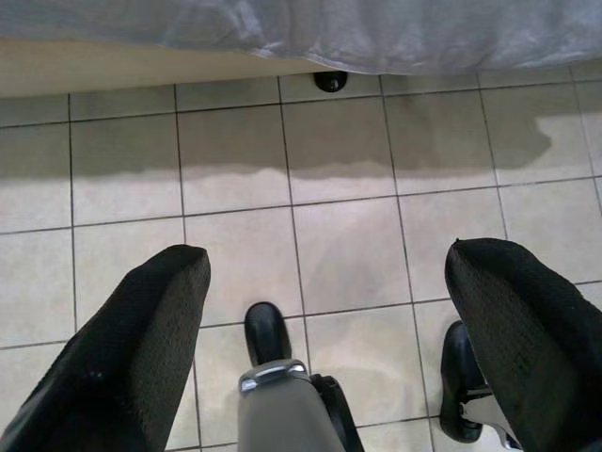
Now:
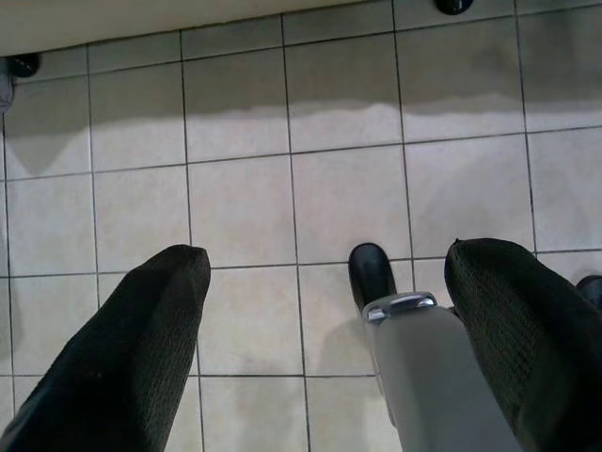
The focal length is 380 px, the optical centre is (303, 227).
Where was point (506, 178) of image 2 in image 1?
[384, 236]
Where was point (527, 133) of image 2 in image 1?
[398, 196]
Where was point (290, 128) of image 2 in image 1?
[183, 191]
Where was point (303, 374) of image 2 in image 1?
[199, 445]
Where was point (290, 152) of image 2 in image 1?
[183, 214]
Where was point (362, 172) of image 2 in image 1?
[254, 233]
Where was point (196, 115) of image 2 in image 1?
[83, 176]
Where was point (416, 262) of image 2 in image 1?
[308, 318]
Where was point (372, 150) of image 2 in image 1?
[263, 211]
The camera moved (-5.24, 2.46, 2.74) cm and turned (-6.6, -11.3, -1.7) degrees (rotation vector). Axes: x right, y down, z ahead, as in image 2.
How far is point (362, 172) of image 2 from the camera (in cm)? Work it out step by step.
Same point in image 1: (254, 233)
Lens distortion: small
Corrected for the turn = (254, 233) rotated by (6.6, 11.3, 1.7) degrees = (330, 189)
Parallax in x = 330 - 362 = -32 px
Pixels from centre = 330 - 303 = 27 px
Depth = (focal length * move right - pixels from centre * move ahead) / parallax = (380 * (-5.24) - 27 * 2.74) / (-32) = (-1991.2 - 73.98) / (-32) = -2065.18 / (-32) = 64.5 cm
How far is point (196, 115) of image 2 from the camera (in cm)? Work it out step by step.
Same point in image 1: (83, 176)
Lens distortion: small
Corrected for the turn = (83, 176) rotated by (6.6, 11.3, 1.7) degrees = (172, 132)
Parallax in x = 172 - 196 = -24 px
Pixels from centre = 172 - 303 = -131 px
Depth = (focal length * move right - pixels from centre * move ahead) / parallax = (380 * (-5.24) - (-131) * 2.74) / (-24) = (-1991.2 - (-358.94)) / (-24) = -1632.26 / (-24) = 68.0 cm
